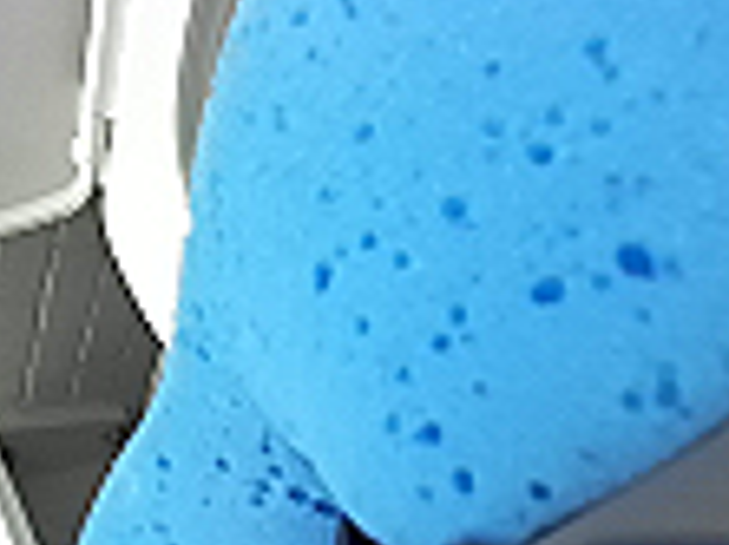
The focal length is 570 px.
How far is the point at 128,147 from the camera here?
0.39 meters

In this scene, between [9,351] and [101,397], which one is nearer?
[9,351]

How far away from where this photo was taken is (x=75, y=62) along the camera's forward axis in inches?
15.27

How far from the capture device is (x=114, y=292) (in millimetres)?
892

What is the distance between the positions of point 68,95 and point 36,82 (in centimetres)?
2.3

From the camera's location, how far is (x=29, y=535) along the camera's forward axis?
724 millimetres

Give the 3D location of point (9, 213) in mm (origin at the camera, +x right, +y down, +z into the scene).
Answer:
(-263, -44, 397)

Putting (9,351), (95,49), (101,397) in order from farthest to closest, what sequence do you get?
(101,397) > (9,351) > (95,49)

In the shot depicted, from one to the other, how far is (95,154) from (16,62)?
7.9cm

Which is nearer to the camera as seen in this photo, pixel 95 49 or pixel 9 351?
pixel 95 49

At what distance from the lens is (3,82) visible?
36.9 cm

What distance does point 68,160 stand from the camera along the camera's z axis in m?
0.41

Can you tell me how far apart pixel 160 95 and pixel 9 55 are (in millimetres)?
110

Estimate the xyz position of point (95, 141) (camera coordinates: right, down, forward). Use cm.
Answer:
(-19.9, -9.8, 40.3)

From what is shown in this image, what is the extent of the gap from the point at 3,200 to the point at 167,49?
0.17 m

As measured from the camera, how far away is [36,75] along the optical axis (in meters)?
0.38

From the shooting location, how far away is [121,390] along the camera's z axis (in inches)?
40.65

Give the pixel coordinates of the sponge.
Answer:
[495, 239]
